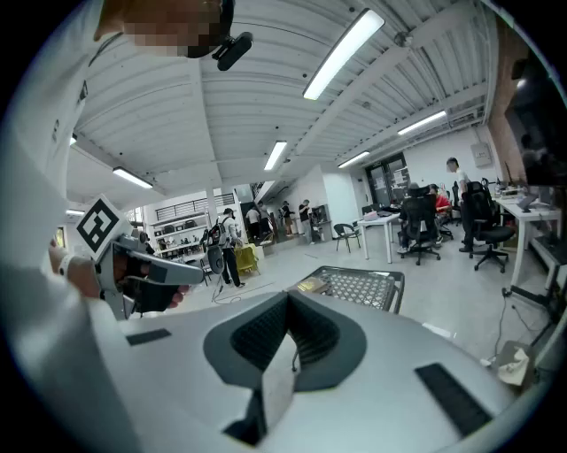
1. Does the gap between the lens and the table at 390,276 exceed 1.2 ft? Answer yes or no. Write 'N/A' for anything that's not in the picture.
Yes.
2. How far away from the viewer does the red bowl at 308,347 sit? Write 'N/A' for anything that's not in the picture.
N/A
